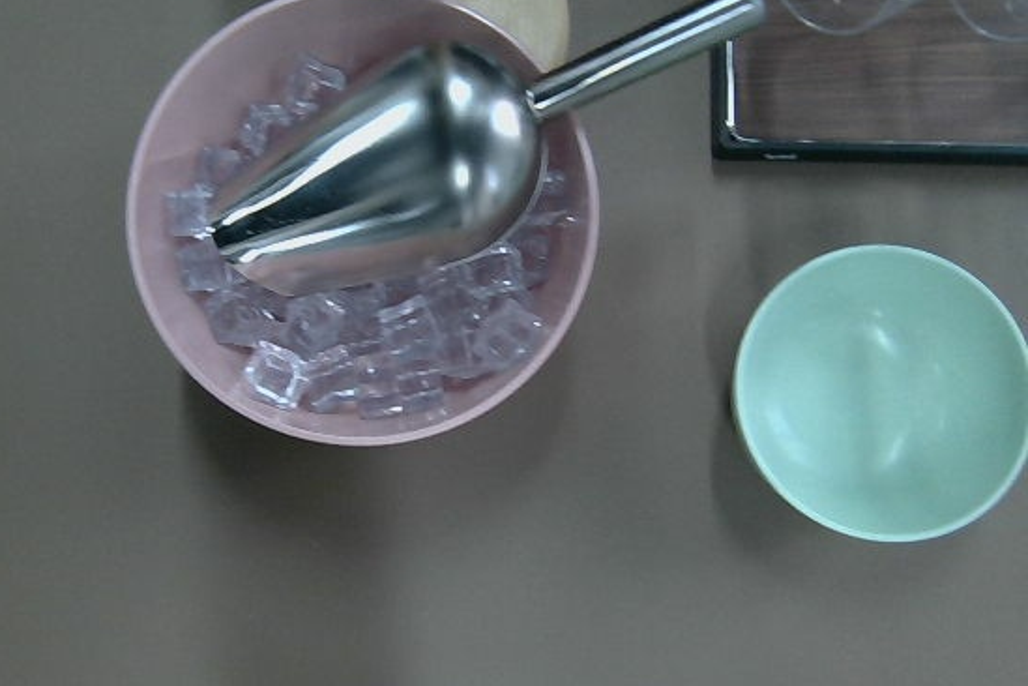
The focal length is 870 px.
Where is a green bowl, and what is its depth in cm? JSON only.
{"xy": [881, 377], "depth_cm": 44.1}
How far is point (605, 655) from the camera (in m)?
0.439
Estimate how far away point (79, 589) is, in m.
0.449
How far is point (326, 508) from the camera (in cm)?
45.0
